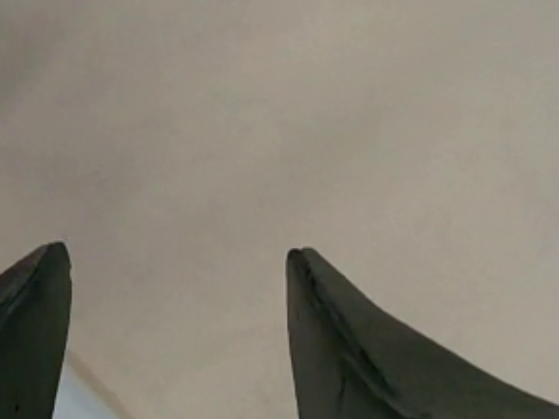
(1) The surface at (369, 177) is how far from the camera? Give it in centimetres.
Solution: 29 centimetres, roughly.
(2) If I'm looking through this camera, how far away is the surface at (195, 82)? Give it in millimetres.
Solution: Maybe 242 millimetres.
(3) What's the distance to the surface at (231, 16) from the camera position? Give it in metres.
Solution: Approximately 0.24 metres.
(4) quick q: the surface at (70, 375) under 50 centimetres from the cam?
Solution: Yes
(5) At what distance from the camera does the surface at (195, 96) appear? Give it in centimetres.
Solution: Its depth is about 24 centimetres.
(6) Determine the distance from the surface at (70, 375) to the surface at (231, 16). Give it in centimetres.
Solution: Estimated: 13 centimetres.
